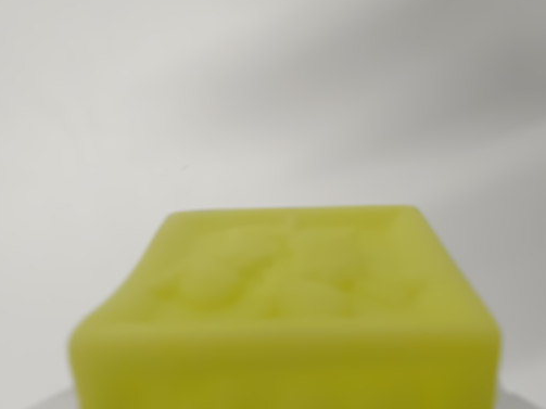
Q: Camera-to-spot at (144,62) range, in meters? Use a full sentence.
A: The distance from the camera to the spot at (144,62) is 0.29 m.
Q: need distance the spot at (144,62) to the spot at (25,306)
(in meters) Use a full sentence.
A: Measured in 3D, the distance from the spot at (144,62) to the spot at (25,306) is 0.16 m.
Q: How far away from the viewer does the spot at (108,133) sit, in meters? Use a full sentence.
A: The spot at (108,133) is at a depth of 0.31 m.
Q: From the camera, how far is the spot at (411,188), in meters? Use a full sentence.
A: Measured from the camera, the spot at (411,188) is 0.30 m away.
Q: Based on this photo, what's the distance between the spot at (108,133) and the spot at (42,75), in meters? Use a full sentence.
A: A string stretched from the spot at (108,133) to the spot at (42,75) would measure 0.04 m.
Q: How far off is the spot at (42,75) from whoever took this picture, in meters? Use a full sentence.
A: The camera's distance to the spot at (42,75) comes out to 0.30 m.
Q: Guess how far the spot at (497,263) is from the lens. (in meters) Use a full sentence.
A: The distance from the camera to the spot at (497,263) is 0.31 m.
